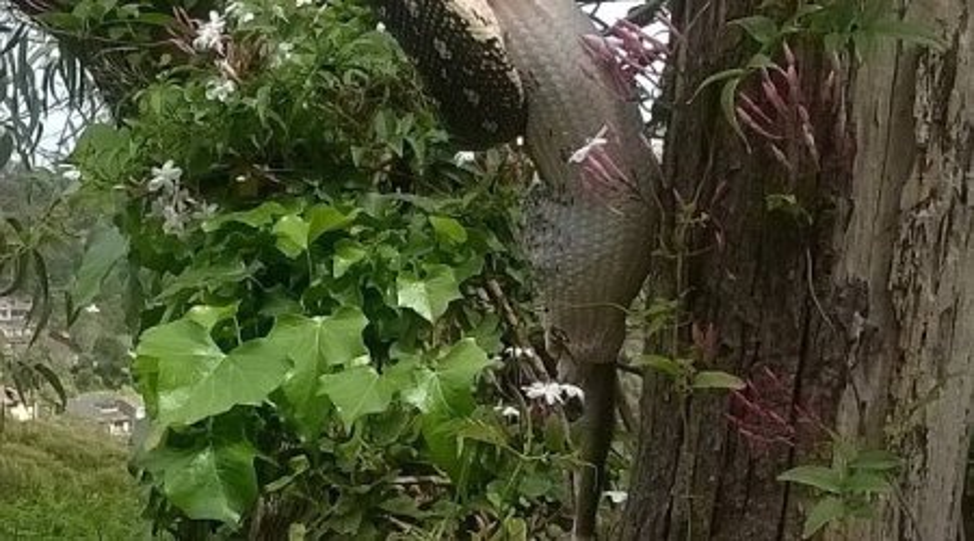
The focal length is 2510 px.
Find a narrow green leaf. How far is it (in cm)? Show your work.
Location: (96, 267)
Opposite edges: (70, 321), (115, 228)
Span in the image = sqrt((115 - 70)^2 + (321 - 228)^2) = 103 px
Physical span ≈ 7.4 cm
Distance from the camera = focal length * physical span / span in the image = 2510 * 7.4 / 103 = 180.3 cm
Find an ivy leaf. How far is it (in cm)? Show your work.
Location: (206, 373)
Opposite edges: (139, 355), (282, 377)
Span in the image = sqrt((282 - 139)^2 + (377 - 355)^2) = 145 px
Physical span ≈ 8.5 cm
Distance from the camera = focal length * physical span / span in the image = 2510 * 8.5 / 145 = 147.1 cm
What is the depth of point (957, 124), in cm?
126.2
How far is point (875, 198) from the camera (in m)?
1.257
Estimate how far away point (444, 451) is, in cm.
150.2
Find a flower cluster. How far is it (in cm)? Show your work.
Location: (174, 200)
Opposite edges: (154, 167), (187, 223)
Span in the image = sqrt((187 - 154)^2 + (223 - 167)^2) = 65 px
Physical span ≈ 4.2 cm
Distance from the camera = focal length * physical span / span in the image = 2510 * 4.2 / 65 = 162.2 cm
